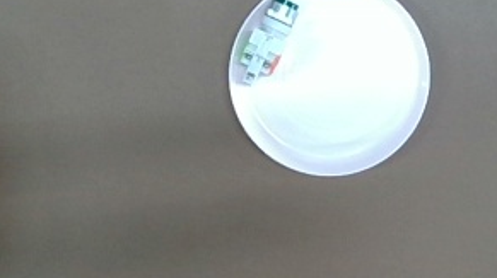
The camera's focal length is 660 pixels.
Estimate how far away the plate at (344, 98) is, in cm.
60.7
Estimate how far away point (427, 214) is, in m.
0.637
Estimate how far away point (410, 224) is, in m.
0.639
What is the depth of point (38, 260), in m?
0.646
